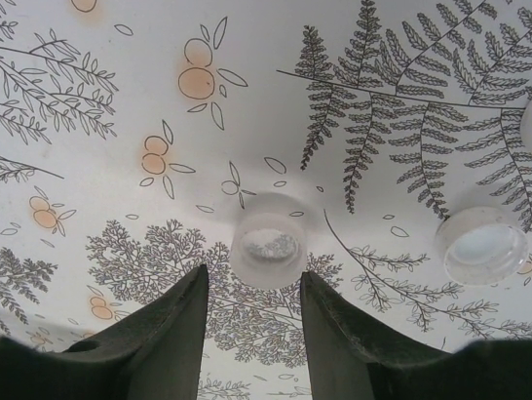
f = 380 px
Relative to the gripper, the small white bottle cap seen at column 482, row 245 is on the right.
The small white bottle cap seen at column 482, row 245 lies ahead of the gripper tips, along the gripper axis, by 9 millimetres.
